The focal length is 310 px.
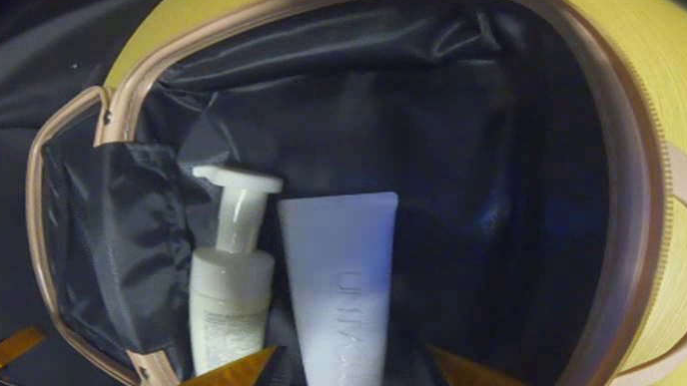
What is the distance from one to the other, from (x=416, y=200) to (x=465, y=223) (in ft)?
0.090

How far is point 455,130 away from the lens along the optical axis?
0.142 m

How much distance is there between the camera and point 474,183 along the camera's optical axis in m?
0.139

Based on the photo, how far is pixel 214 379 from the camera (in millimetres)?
92

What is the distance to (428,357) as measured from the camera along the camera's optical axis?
0.115 meters

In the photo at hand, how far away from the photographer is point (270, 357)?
12.0cm

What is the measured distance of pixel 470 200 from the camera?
139 mm

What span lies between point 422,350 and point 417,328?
21 millimetres

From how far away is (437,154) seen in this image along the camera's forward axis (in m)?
0.145

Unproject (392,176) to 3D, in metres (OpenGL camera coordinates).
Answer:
(0.024, 0.010, -0.150)

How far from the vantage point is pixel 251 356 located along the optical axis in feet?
0.393

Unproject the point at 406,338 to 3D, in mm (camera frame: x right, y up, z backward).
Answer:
(36, -89, -145)
